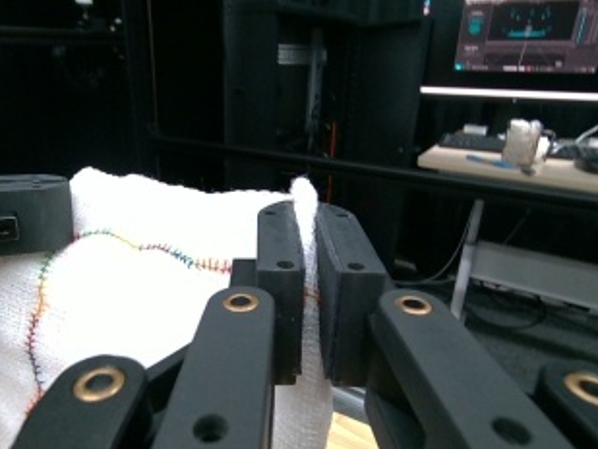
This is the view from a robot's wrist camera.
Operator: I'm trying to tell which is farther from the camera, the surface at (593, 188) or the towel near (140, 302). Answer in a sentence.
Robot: The surface at (593, 188) is farther.
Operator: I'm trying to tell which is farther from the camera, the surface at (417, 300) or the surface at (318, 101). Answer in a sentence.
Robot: The surface at (318, 101) is farther.
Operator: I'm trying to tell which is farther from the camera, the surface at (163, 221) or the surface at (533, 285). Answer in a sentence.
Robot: The surface at (533, 285) is farther.
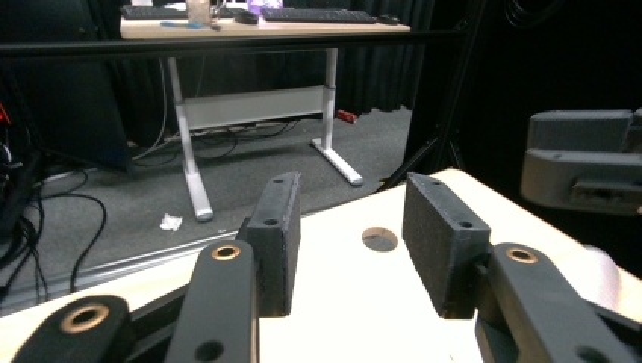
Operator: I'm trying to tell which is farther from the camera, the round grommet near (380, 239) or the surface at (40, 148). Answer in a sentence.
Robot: The surface at (40, 148) is farther.
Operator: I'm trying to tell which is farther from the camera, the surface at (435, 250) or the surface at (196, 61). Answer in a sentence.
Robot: The surface at (196, 61) is farther.
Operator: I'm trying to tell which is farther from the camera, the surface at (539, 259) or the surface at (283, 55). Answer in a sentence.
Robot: The surface at (283, 55) is farther.
